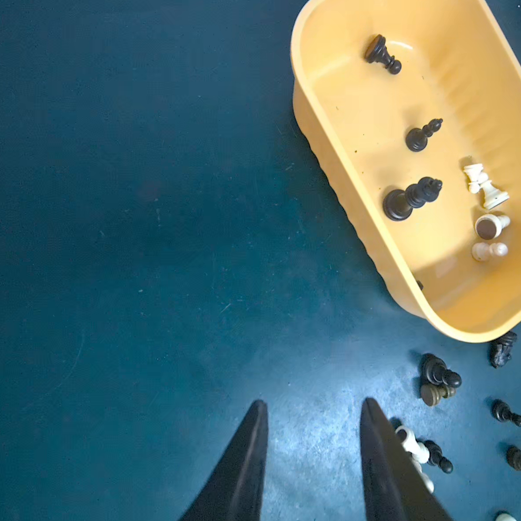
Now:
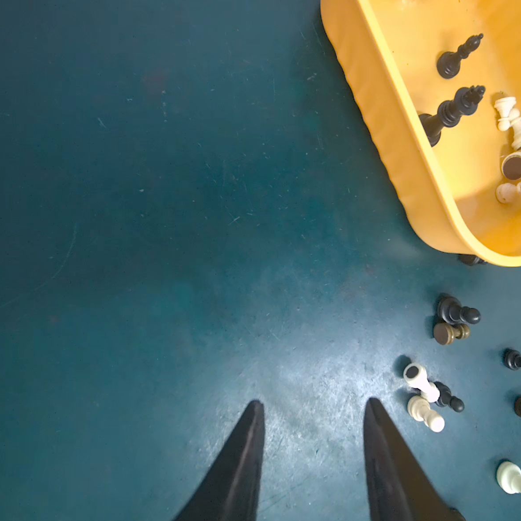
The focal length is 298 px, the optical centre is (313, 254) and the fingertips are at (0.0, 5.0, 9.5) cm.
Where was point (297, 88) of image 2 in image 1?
[277, 179]
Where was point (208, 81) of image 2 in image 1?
[196, 184]
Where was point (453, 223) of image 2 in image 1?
[418, 303]
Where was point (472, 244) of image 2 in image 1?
[437, 324]
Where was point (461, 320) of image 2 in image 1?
[444, 382]
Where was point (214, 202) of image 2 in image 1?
[206, 293]
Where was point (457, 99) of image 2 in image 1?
[419, 187]
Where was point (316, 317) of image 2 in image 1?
[307, 390]
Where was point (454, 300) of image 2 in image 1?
[438, 361]
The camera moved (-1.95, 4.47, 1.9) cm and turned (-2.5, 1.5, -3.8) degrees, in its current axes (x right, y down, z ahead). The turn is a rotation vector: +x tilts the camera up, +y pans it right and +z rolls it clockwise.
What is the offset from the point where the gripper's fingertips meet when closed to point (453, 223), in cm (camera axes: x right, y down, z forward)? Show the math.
In image 1: (418, 303)
Lens distortion: small
Without the rotation = (418, 303) rotated by (2.5, -1.5, 3.8) degrees = (406, 296)
Disparity in y = 296 - 223 = 73 px
Pixels from centre = 296 - 254 = 42 px
Depth = (focal length * move down - pixels from centre * move ahead) / disparity = (298 * 4.47 - 42 * 1.9) / 73 = (1332.06 - 79.8) / 73 = 1252.26 / 73 = 17.2 cm
Right of the camera = (x - centre x) * depth / focal length = (453 - 313) * 17.2 / 298 = 8.1 cm
Down from the camera = (y - centre y) * depth / focal length = (223 - 254) * 17.2 / 298 = -1.8 cm
Offset = (right, down, depth) - fingertips = (8.1, -1.8, 17.2) - (0.0, 5.0, 9.5) = (8.1, -6.8, 7.7) cm
Would closing now pinch that exact spot? no
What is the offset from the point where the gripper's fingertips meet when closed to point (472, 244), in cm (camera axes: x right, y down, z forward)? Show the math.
In image 1: (437, 324)
Lens distortion: small
Without the rotation = (437, 324) rotated by (2.5, -1.5, 3.8) degrees = (422, 317)
Disparity in y = 317 - 244 = 73 px
Pixels from centre = 317 - 254 = 63 px
Depth = (focal length * move down - pixels from centre * move ahead) / disparity = (298 * 4.47 - 63 * 1.9) / 73 = (1332.06 - 119.7) / 73 = 1212.36 / 73 = 16.6 cm
Right of the camera = (x - centre x) * depth / focal length = (472 - 313) * 16.6 / 298 = 8.9 cm
Down from the camera = (y - centre y) * depth / focal length = (244 - 254) * 16.6 / 298 = -0.6 cm
Offset = (right, down, depth) - fingertips = (8.9, -0.6, 16.6) - (0.0, 5.0, 9.5) = (8.9, -5.6, 7.1) cm
Would closing now pinch that exact spot? no
